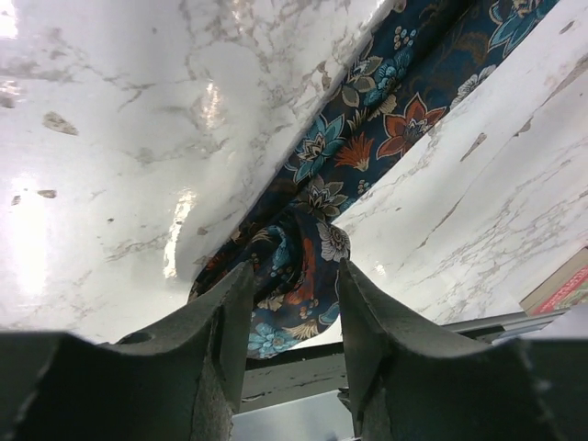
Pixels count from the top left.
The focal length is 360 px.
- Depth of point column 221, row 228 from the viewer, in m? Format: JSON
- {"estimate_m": 0.195}
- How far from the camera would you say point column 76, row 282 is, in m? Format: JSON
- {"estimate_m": 0.187}
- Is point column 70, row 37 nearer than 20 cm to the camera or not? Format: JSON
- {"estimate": true}
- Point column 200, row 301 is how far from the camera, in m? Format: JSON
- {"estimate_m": 0.097}
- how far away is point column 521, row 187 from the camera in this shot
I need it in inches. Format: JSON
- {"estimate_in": 10.9}
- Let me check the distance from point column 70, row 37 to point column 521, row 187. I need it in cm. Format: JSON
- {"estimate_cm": 29.5}
